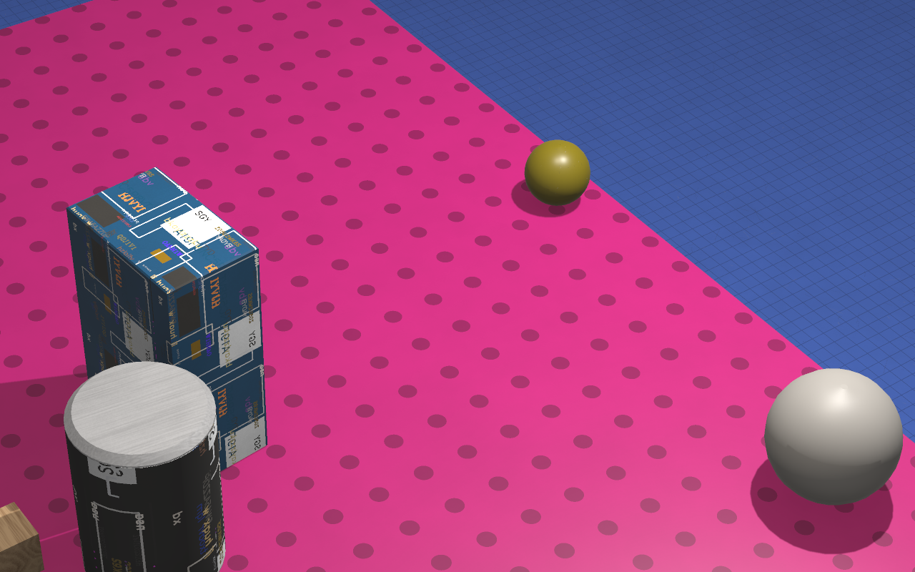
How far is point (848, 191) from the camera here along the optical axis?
2.307 m

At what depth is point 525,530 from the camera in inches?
40.68

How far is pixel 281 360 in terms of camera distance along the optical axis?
113.1 centimetres

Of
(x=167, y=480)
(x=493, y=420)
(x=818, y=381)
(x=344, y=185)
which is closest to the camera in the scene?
(x=167, y=480)

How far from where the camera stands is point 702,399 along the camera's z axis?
111.7 cm

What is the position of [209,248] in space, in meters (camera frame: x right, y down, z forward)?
(-0.127, -0.019, 0.982)

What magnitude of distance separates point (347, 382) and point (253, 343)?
4.31 inches

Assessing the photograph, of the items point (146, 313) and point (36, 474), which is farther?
point (36, 474)

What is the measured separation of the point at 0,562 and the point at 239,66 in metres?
0.496

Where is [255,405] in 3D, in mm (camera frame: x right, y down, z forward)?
(-111, 66, 1050)

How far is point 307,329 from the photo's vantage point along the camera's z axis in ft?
3.782

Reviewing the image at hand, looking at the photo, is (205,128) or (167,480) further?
(205,128)

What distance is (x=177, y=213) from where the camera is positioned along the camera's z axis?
39.52 inches

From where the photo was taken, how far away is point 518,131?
1.317 meters

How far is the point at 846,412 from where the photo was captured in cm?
101.0

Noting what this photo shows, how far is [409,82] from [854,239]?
3.326 feet

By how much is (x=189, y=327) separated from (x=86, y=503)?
0.339 ft

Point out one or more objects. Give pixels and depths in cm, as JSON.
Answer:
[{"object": "ball", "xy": [557, 172], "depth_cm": 122.4}]
